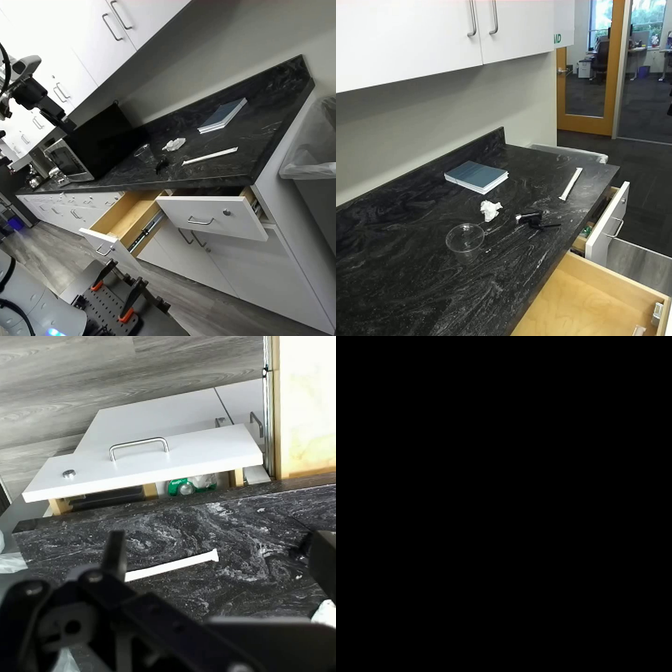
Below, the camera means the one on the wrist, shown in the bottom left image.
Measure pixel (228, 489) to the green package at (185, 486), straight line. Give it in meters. 0.107 m.
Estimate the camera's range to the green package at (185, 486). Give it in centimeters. 66.3 cm.
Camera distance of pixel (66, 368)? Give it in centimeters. 134.3 cm.
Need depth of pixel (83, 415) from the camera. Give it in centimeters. 144.1 cm.
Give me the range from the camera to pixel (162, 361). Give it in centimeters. 133.5 cm.
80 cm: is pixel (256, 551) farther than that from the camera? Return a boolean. False
